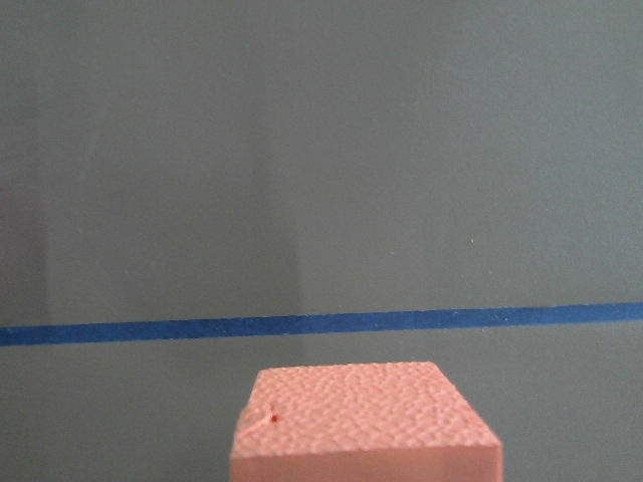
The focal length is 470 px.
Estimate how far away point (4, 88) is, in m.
0.24
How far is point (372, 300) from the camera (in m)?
0.25
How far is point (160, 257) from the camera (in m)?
0.24
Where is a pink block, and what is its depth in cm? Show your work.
Pixel: (374, 422)
Endpoints: (238, 422), (483, 422)
Apparent size = 483 - 238 = 245 px
True size ~ 5.8 cm
Depth = focal length * true size / apparent size = 470 * 5.8 / 245 = 11.1 cm
